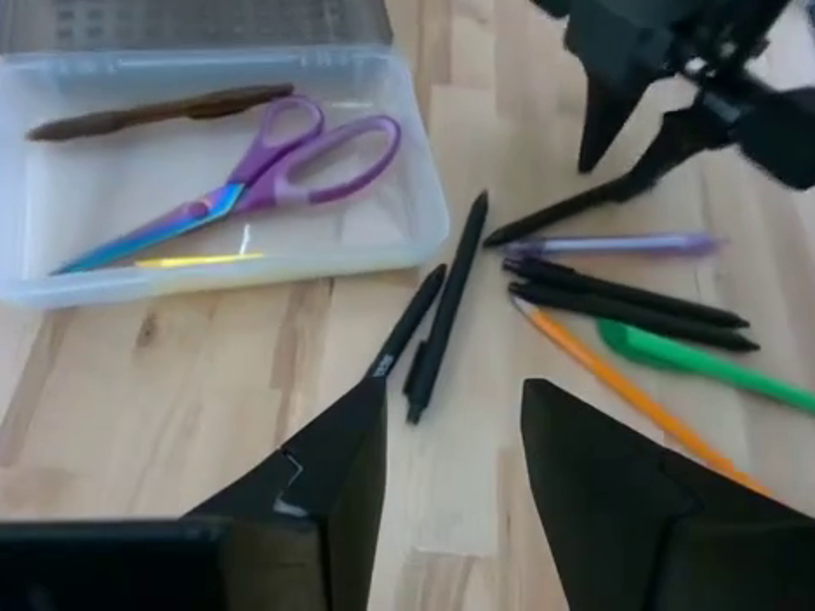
Query: If this picture were rotated 180 degrees, would the dark pen near (541, 271) end up to the left or right of the scissors?
Result: Left.
Query: If columns are counted from the image's left edge, is the black pen near (431, 349)'s column number minus the scissors's negative or positive?
Result: Positive.
Query: A scan reads the image's pixels row by row starting from the top. Which does it reach first, the scissors or the black pen near (431, 349)?
Result: The scissors.
Query: If you scatter-plot the objects' pixel coordinates on matplotlib's default y-up axes without inverting them, which of the scissors or the black pen near (431, 349) is plotted higher?
Result: The black pen.
